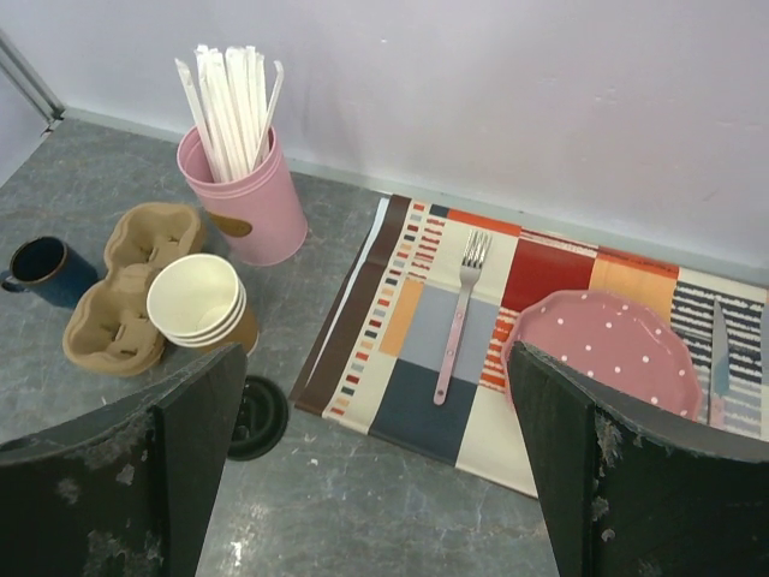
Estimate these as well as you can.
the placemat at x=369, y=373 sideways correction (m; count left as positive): 0.011
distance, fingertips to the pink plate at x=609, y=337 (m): 0.440
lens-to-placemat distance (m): 0.518
